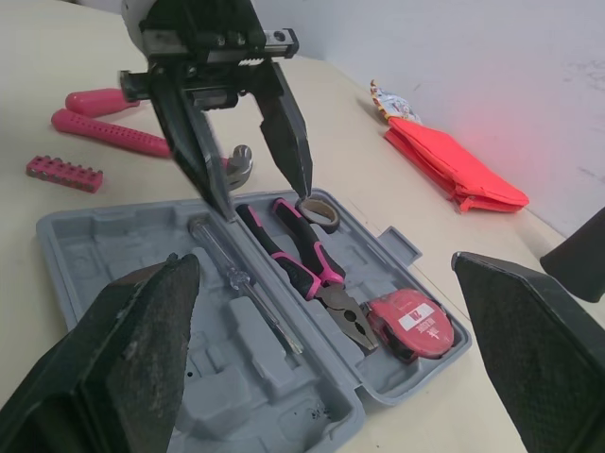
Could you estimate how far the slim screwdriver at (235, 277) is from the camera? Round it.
Roughly 24 centimetres.

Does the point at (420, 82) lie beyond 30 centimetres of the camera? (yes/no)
yes

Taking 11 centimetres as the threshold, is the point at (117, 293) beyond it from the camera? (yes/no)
no

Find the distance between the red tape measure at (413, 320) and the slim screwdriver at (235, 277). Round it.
That's roughly 13 centimetres.

